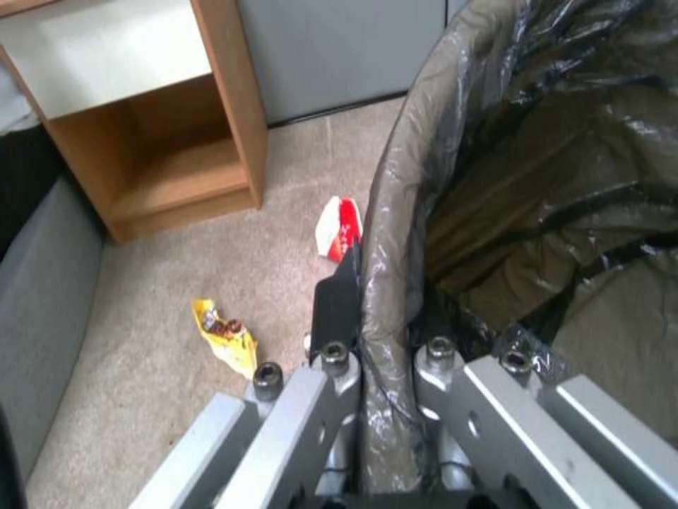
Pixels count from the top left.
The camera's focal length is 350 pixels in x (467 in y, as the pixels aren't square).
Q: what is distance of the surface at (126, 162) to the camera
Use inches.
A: approximately 36.3 in
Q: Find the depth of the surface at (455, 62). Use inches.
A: approximately 4.8 in
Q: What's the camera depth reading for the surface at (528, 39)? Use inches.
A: approximately 5.5 in
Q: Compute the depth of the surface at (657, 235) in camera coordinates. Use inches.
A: approximately 7.6 in
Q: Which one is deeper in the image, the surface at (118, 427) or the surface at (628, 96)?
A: the surface at (118, 427)
